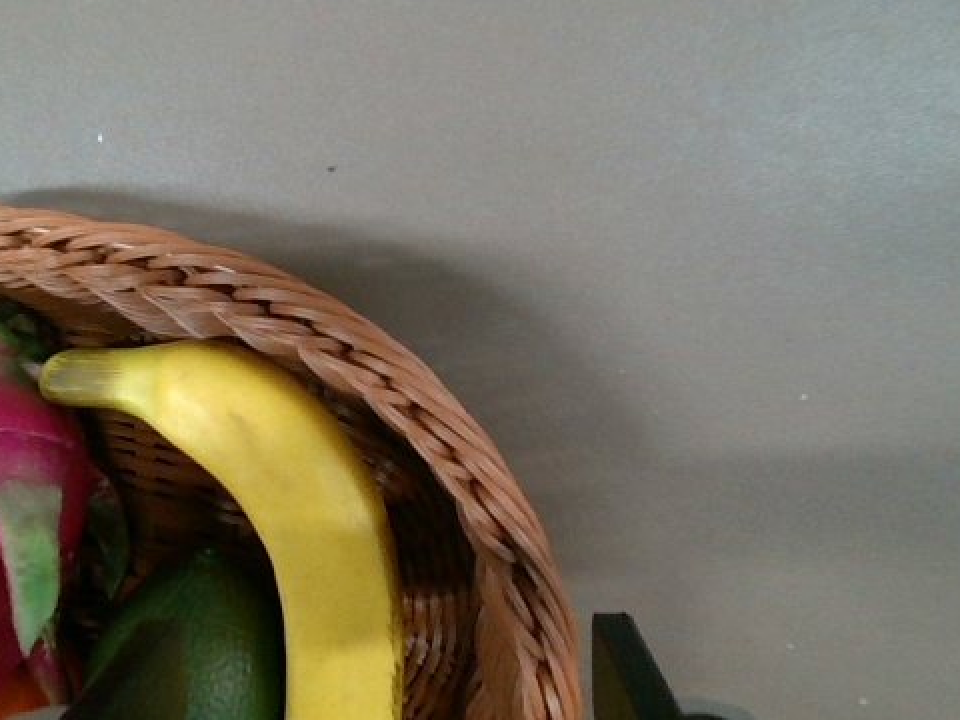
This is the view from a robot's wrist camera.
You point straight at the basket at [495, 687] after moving 2.8 centimeters to the right and 4.4 centimeters down.
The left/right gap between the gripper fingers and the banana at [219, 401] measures 4.9 centimeters to the left.
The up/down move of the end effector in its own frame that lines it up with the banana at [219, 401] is 4.1 centimeters up.
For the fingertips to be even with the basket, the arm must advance 5.6 centimeters.
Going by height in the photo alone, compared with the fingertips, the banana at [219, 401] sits higher.
